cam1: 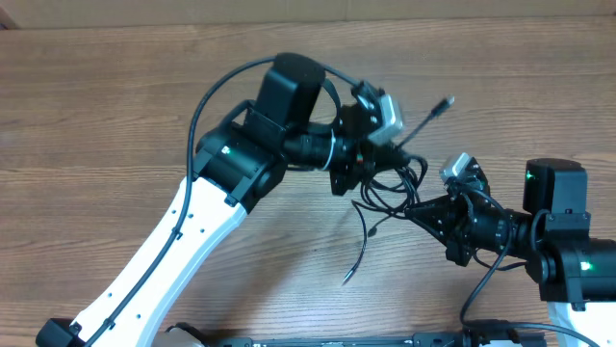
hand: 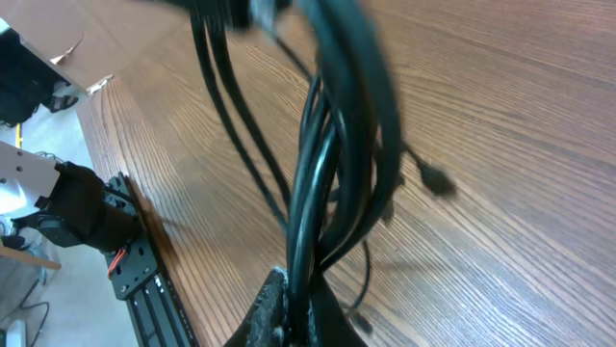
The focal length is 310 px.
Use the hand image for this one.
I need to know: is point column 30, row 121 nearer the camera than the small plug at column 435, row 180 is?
Nope
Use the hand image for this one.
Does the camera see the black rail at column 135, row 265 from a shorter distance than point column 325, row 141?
Nope
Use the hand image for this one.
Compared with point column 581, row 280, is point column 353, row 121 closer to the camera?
Yep
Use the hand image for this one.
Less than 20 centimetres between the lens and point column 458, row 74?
Nope
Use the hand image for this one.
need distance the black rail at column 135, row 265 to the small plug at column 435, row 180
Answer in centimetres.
42.0
